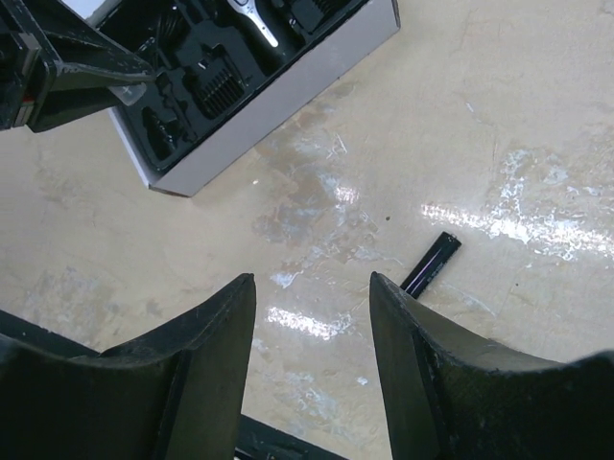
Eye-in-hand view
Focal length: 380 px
Q: Which is further into the scene, the point at (469,358) or the point at (40,164)? Answer in a sentence.
A: That's the point at (40,164).
Q: So how far away from us is the point at (395,301) in this picture? Tell me briefly.
A: Estimated at 0.109 m.
Q: In this picture, how far from the camera is the point at (134,84)? Tell me briefly.
A: 0.263 m or so.
Q: Which object, the point at (197,34) or the point at (221,425), has more distance to the camera? Answer in a sentence.
A: The point at (197,34) sits farther back.
Q: What's the depth to the point at (367,272)? Tell me briefly.
A: Roughly 0.339 m from the viewpoint.
Q: How far off is the point at (134,84) from the point at (221,425)? Answer in a sentence.
A: I get 0.251 m.
